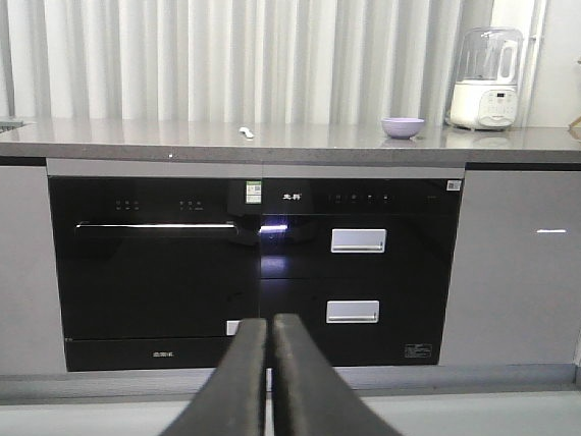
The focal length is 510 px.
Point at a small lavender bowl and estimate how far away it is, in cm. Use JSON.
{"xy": [404, 127], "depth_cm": 156.8}
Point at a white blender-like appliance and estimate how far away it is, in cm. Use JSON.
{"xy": [486, 78], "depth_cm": 189.2}
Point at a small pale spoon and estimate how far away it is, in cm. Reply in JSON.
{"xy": [248, 133], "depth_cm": 159.2}
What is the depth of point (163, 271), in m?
1.489
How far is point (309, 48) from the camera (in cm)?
196.8
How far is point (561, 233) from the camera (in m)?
1.546
